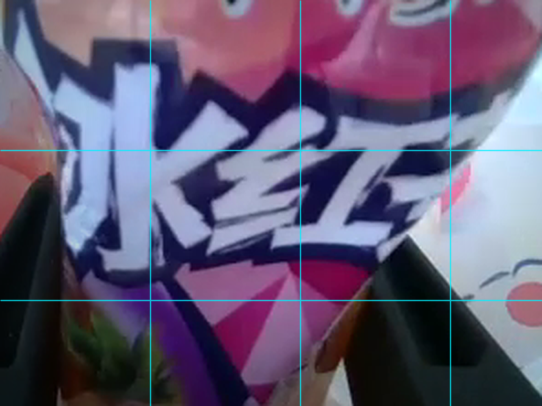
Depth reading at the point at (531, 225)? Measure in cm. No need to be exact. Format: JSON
{"result_cm": 18}

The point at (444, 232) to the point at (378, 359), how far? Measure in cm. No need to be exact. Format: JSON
{"result_cm": 11}

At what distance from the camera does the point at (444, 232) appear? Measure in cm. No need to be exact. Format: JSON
{"result_cm": 19}

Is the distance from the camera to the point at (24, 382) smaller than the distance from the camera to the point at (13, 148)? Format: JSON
{"result": true}

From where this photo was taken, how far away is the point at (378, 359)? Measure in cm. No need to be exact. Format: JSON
{"result_cm": 9}

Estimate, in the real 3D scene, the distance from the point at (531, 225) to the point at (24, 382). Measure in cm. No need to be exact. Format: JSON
{"result_cm": 15}

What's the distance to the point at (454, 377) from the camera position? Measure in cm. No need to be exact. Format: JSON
{"result_cm": 8}

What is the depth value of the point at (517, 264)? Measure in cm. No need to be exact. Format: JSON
{"result_cm": 18}

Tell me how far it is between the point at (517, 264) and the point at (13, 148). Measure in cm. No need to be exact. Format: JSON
{"result_cm": 14}

